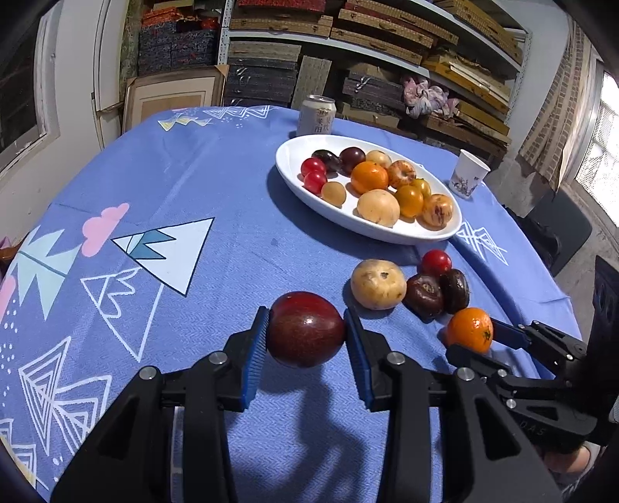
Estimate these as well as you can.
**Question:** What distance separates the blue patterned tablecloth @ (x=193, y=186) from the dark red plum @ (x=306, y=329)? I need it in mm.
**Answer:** 236

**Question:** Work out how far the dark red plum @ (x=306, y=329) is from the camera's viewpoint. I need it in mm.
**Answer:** 99

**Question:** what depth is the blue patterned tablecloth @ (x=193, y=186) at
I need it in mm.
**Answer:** 255

